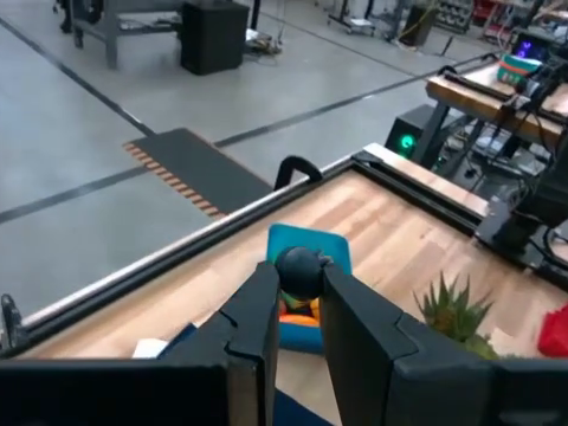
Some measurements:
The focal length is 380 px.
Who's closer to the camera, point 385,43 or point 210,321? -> point 210,321
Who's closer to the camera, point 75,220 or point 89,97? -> point 75,220
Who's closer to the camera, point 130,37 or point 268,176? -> point 268,176
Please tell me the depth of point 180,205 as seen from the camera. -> 2.08 m
